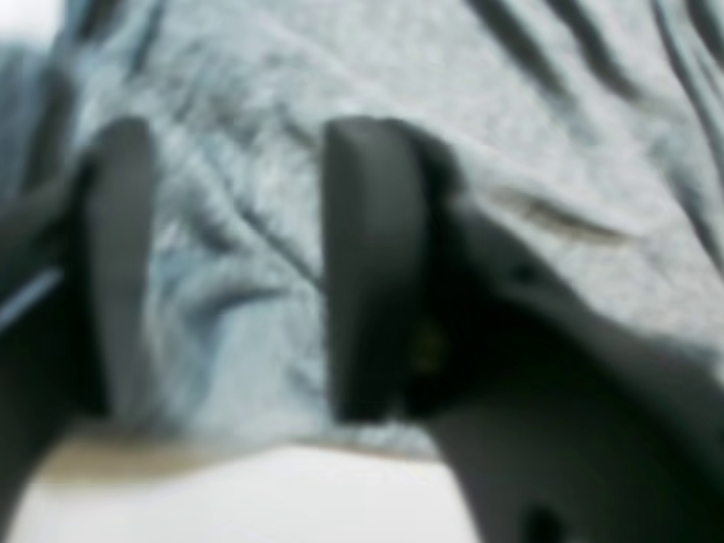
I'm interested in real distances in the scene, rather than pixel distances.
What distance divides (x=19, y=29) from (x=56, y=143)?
0.028m

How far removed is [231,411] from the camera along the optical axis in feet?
0.614

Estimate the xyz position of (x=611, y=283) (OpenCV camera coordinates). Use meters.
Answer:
(0.089, 0.003, 0.281)

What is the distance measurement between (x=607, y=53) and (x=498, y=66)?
5.4 centimetres

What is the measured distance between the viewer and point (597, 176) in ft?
0.881

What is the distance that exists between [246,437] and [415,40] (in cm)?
12.2

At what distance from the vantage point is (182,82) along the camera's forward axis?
0.159 meters

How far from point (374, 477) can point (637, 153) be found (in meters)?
0.152

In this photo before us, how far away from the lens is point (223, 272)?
0.572 feet

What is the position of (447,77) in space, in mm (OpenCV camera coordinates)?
(25, -58, 218)

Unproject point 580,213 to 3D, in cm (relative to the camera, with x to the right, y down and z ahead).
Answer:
(7.4, -2.1, 26.5)

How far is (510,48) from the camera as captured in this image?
0.232 m

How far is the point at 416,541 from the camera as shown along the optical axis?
0.848 feet

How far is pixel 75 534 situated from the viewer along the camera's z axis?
17.4 centimetres

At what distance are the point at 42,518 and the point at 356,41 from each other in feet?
0.480

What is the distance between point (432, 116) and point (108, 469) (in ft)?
0.435

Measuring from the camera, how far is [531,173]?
24.6 cm

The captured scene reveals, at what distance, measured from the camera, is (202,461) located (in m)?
0.191
